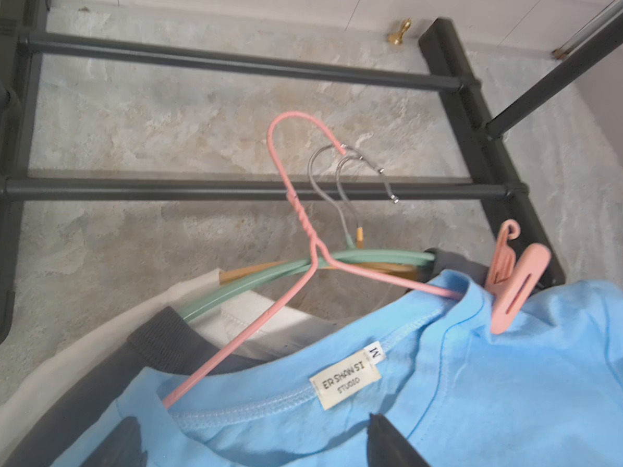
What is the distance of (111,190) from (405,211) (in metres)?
0.315

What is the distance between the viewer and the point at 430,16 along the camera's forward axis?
0.560m

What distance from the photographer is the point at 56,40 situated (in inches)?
11.81

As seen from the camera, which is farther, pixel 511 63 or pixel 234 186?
pixel 511 63

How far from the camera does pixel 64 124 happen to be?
1.005 feet

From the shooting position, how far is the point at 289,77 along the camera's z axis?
1.361ft

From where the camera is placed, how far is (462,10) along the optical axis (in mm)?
568

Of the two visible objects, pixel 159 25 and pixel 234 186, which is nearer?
pixel 234 186

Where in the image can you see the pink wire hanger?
[301,213]

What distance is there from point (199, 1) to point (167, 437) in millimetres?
475

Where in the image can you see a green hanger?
(258,279)

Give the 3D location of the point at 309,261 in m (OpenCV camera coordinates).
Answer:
(-0.003, 0.016, 0.214)

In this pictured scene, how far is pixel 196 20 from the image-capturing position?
0.415 meters

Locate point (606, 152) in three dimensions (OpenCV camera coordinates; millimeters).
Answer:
(449, -119, 623)

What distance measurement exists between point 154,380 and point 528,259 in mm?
227

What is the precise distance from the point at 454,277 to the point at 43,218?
0.325 metres

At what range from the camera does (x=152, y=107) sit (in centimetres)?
34.9

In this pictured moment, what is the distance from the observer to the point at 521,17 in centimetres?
61.3

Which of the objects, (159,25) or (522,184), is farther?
(522,184)
